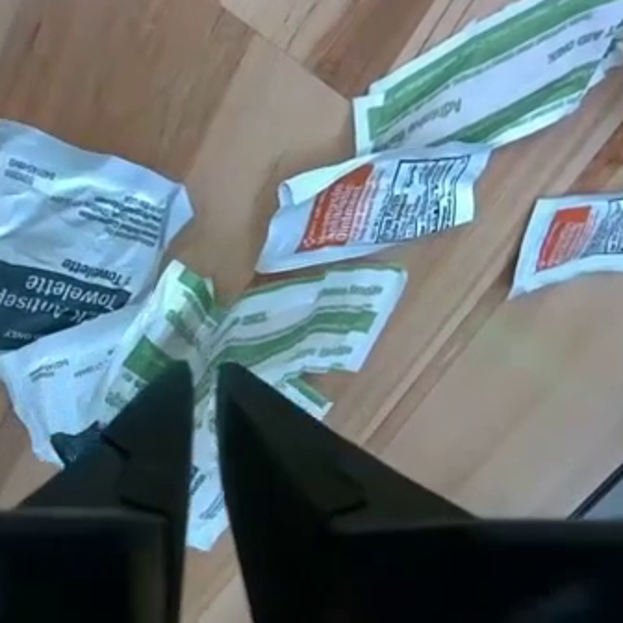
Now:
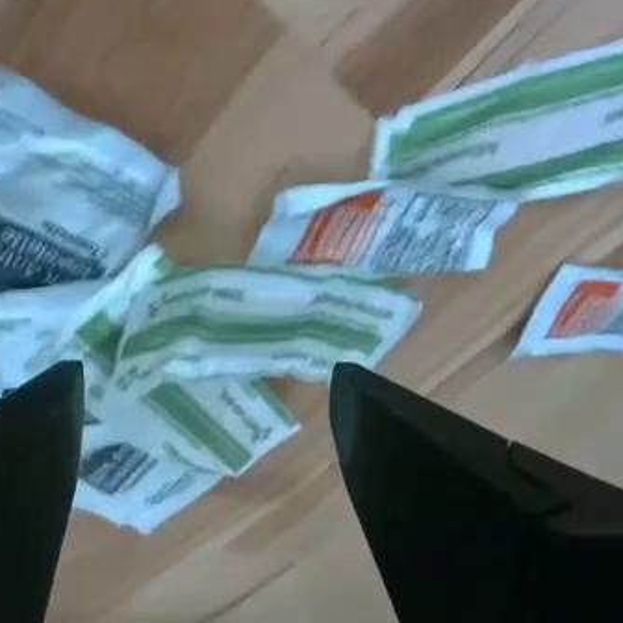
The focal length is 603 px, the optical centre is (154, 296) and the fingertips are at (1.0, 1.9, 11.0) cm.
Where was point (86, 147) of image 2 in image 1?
[94, 180]
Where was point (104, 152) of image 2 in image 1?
[113, 182]
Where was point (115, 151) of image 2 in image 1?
[123, 178]
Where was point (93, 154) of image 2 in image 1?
[102, 186]
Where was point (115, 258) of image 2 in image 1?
[138, 283]
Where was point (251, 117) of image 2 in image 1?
[240, 121]
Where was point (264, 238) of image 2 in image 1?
[273, 232]
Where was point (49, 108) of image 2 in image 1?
[55, 150]
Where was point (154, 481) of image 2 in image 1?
[205, 496]
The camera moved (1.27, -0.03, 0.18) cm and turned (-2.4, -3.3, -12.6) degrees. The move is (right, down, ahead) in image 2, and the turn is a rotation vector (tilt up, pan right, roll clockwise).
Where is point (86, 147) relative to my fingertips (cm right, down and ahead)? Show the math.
In image 1: (94, 180)
Lens distortion: small
With the camera's turn undone = (94, 180) rotated by (2.4, 3.3, 12.6) degrees = (158, 148)
Shift in x = 158 - 86 = 72 px
Pixels from centre = 158 - 154 = 4 px
Depth = (focal length * move right - pixels from centre * move ahead) / shift = (603 * 1.27 - 4 * 0.18) / 72 = (765.81 - 0.72) / 72 = 765.09 / 72 = 10.6 cm
Right of the camera = (x - centre x) * depth / focal length = (86 - 154) * 10.6 / 603 = -1.2 cm
Down from the camera = (y - centre y) * depth / focal length = (147 - 296) * 10.6 / 603 = -2.6 cm
Offset = (right, down, depth) - fingertips = (-1.2, -2.6, 10.6) - (1.0, 1.9, 11.0) = (-2.2, -4.5, -0.4) cm
Between the fingers? no
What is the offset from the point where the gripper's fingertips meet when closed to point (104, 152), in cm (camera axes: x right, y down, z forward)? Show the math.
In image 1: (113, 182)
Lens distortion: small
With the camera's turn undone = (113, 182) rotated by (2.4, 3.3, 12.6) degrees = (176, 153)
Shift in x = 176 - 104 = 72 px
Pixels from centre = 176 - 154 = 22 px
Depth = (focal length * move right - pixels from centre * move ahead) / shift = (603 * 1.27 - 22 * 0.18) / 72 = (765.81 - 3.96) / 72 = 761.85 / 72 = 10.6 cm
Right of the camera = (x - centre x) * depth / focal length = (104 - 154) * 10.6 / 603 = -0.9 cm
Down from the camera = (y - centre y) * depth / focal length = (152 - 296) * 10.6 / 603 = -2.5 cm
Offset = (right, down, depth) - fingertips = (-0.9, -2.5, 10.6) - (1.0, 1.9, 11.0) = (-1.9, -4.4, -0.4) cm
Between the fingers? no
